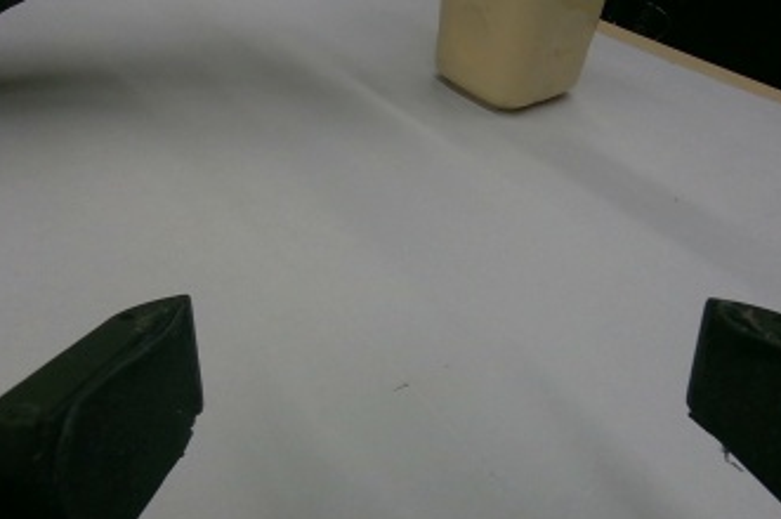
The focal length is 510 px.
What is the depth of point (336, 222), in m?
0.24
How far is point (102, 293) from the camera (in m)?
0.20
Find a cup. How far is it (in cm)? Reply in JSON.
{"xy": [515, 46], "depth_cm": 29.8}
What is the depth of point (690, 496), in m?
0.16
